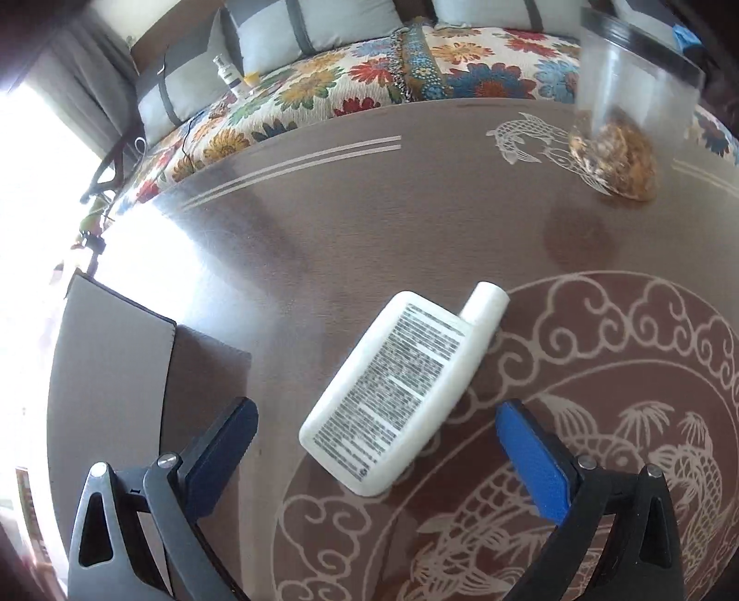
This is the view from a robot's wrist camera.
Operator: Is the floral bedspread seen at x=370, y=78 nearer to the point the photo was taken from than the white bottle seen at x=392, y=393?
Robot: no
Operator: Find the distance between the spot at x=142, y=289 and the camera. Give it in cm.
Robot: 24 cm
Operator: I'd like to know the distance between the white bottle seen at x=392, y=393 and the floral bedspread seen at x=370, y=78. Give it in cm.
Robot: 55 cm
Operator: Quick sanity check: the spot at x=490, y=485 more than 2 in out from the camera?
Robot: yes
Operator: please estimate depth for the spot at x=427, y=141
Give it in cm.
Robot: 19 cm
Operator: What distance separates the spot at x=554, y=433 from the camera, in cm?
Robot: 10 cm
